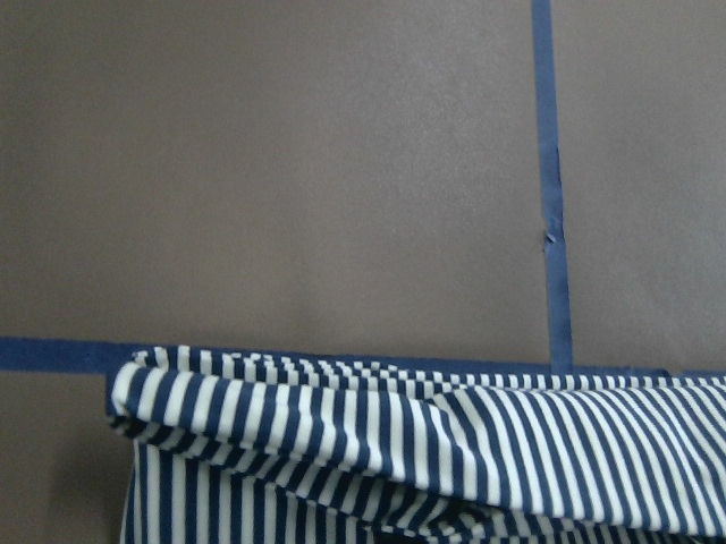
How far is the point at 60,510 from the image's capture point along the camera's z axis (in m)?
0.153

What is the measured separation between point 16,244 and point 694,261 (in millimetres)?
262

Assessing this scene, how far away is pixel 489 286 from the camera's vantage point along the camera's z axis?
20.3cm

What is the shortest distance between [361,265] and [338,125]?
5.5 centimetres

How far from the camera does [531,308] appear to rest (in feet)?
0.676

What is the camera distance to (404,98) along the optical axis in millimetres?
210

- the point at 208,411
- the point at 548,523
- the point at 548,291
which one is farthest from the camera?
the point at 548,291

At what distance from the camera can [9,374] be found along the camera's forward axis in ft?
0.512

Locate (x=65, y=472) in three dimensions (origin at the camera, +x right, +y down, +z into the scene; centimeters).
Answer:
(-8.8, 5.8, 15.4)

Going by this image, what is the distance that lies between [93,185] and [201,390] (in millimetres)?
80

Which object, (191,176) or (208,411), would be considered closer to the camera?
(208,411)

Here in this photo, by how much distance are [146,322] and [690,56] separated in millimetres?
270

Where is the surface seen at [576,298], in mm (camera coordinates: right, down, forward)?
(86, 9, 212)

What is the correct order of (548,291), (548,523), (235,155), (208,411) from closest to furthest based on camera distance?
(208,411)
(548,523)
(235,155)
(548,291)

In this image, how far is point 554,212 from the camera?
217 mm

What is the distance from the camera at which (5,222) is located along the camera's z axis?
165 mm

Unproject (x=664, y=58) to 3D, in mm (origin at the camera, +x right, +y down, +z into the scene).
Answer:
(142, -103, 248)

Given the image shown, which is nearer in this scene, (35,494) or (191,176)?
(35,494)

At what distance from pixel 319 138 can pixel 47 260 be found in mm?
100

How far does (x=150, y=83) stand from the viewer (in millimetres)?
184

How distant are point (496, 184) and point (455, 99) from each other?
0.039 meters

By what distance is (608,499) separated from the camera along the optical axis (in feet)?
0.544

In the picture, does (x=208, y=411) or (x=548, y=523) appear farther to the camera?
(x=548, y=523)
